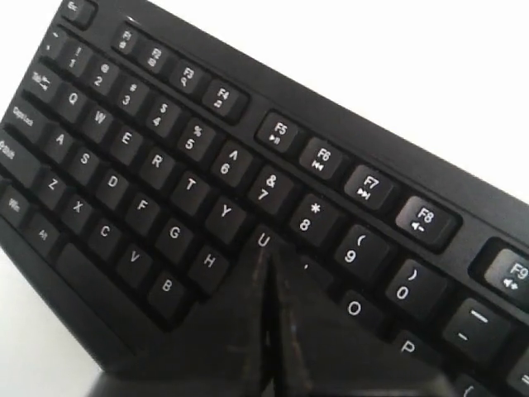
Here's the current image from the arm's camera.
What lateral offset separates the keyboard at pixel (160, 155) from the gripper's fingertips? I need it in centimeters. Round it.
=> left: 4
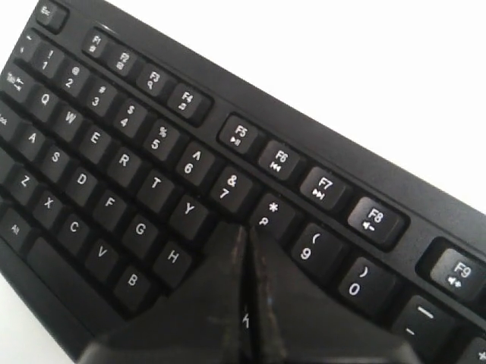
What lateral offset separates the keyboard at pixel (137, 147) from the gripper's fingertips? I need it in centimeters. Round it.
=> left: 5
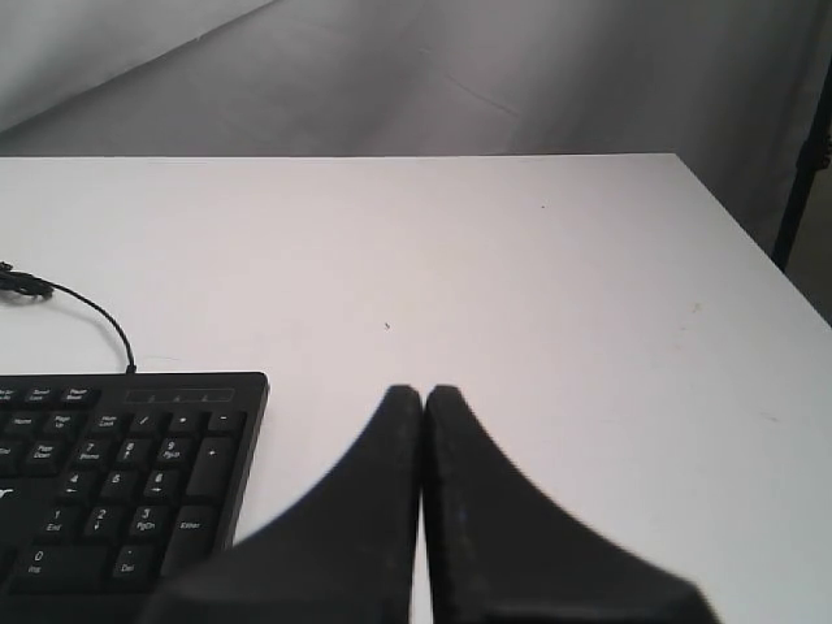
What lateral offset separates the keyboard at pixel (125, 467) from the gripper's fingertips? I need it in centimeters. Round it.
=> left: 14
